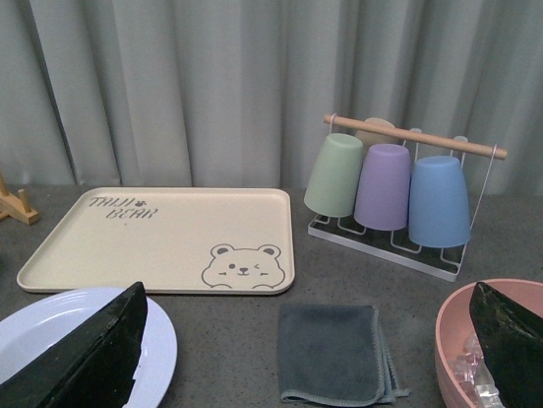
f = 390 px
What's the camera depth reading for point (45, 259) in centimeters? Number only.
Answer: 58.2
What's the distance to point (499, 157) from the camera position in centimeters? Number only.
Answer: 50.6
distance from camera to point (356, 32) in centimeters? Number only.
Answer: 67.4
